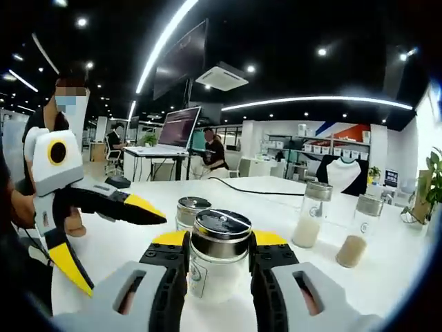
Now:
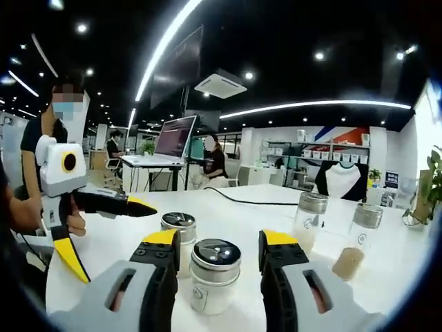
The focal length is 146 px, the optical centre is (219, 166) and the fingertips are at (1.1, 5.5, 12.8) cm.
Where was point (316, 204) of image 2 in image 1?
[322, 192]
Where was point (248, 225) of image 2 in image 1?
[253, 213]
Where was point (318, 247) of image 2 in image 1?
[323, 235]
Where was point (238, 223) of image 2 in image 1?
[244, 211]
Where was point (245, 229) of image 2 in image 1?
[251, 217]
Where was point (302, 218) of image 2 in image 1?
[308, 206]
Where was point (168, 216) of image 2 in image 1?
[184, 201]
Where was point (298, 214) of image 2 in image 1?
[304, 201]
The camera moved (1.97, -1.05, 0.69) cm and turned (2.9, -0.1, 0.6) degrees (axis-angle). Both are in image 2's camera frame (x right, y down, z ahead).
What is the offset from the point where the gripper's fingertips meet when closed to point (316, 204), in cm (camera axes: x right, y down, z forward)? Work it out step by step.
Same point in image 1: (322, 192)
Lens distortion: too large to triangulate
Depth by eye ≈ 18.8 cm
Right of the camera ≈ 15.2 cm
Down from the camera ≈ 6.1 cm
From the fingertips = (right, down, depth) - fingertips = (15.2, 6.1, 18.8) - (1.1, 5.5, 12.8) = (14.1, 0.6, 6.0) cm
Between the fingers? no
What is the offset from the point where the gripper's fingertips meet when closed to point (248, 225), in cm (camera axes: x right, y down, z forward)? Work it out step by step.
Same point in image 1: (253, 213)
Lens distortion: small
Without the rotation = (253, 213) rotated by (-2.9, 0.1, -0.6) degrees = (254, 221)
Disparity in x = 254 - 248 = 6 px, too small to triangulate
Depth by eye ≈ 35.6 cm
Right of the camera ≈ 7.5 cm
Down from the camera ≈ 15.7 cm
From the fingertips = (right, down, depth) - fingertips = (7.5, 15.7, 35.6) - (1.1, 5.5, 12.8) = (6.4, 10.2, 22.8) cm
Between the fingers? no
